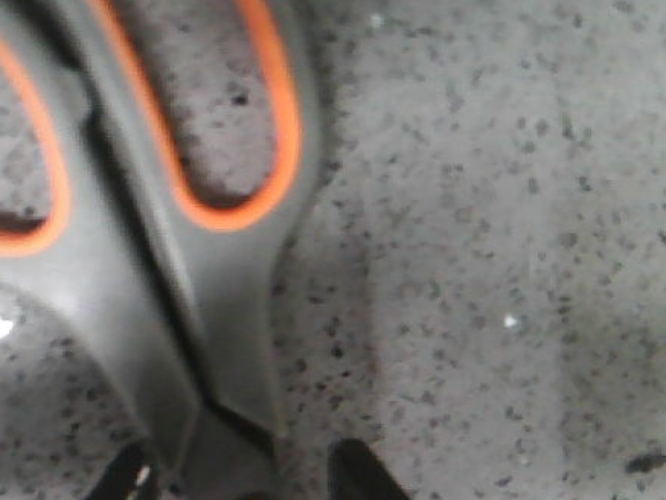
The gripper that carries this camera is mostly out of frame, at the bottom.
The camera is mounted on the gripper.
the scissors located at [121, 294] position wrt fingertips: left: 0.021 m, up: 0.028 m and forward: 0.016 m
